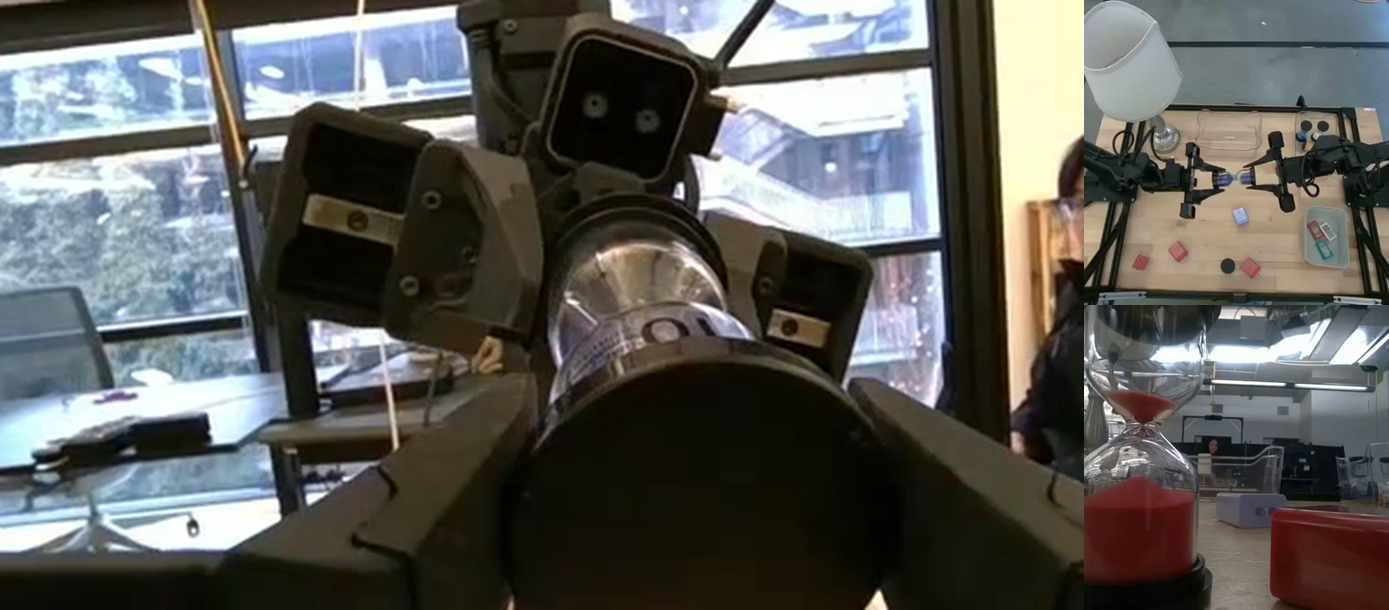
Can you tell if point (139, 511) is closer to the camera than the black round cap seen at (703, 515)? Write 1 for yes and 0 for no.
0
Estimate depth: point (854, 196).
3.33 meters.
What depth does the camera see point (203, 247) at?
3.63 meters.
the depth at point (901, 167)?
3.29 meters.
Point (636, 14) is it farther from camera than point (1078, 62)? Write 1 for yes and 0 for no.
1
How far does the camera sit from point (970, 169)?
0.52 meters.
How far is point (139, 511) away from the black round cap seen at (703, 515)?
3.89 meters.
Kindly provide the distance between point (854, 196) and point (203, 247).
3.05 meters.
